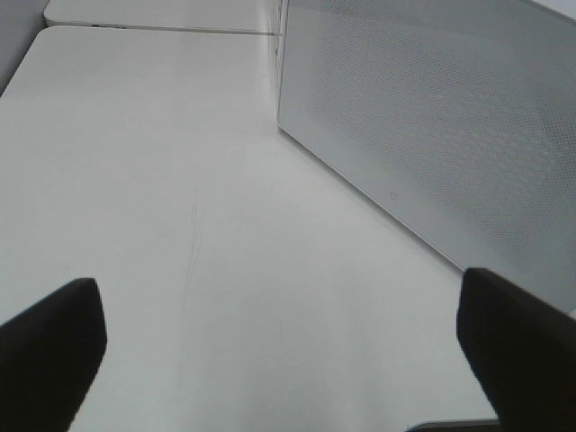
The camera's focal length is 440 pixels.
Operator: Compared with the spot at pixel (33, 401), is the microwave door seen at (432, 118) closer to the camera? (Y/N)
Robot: N.
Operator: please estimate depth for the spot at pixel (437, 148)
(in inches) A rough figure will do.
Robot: Somewhere near 15 in.
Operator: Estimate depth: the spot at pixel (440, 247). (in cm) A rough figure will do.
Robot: 43 cm.
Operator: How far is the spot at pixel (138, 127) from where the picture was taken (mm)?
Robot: It's about 528 mm away.
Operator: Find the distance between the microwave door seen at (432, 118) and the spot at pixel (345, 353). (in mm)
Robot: approx 203 mm
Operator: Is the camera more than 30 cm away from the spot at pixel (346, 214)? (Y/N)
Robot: Y.
